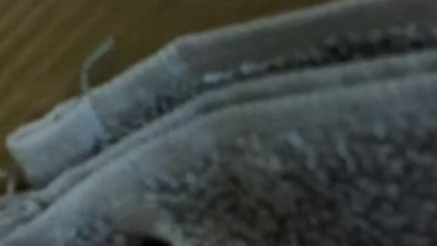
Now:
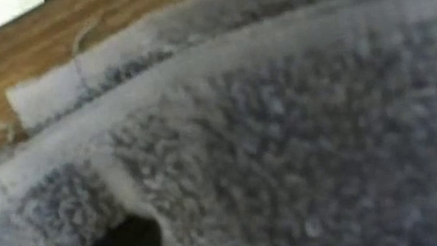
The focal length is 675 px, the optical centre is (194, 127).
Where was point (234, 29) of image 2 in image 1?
moved
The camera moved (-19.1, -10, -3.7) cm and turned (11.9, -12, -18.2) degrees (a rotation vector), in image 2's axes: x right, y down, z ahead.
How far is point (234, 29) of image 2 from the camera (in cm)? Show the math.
Match in image 1: it moved, so can't triangulate
Depth by eye ≈ 12.2 cm
